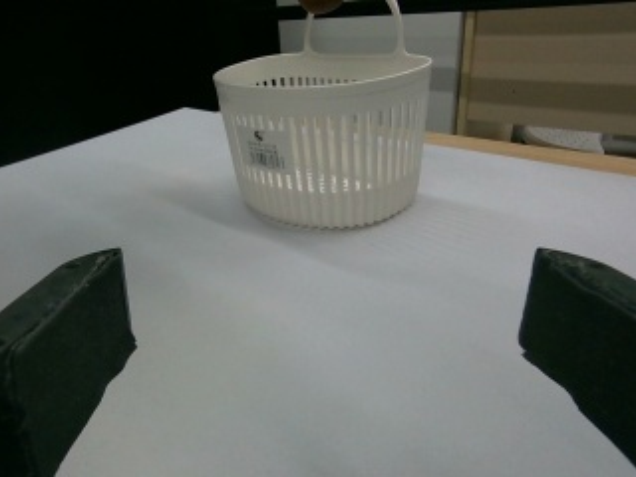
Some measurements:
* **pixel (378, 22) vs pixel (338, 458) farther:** pixel (378, 22)
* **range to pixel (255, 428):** 174 mm
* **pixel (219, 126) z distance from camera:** 566 mm
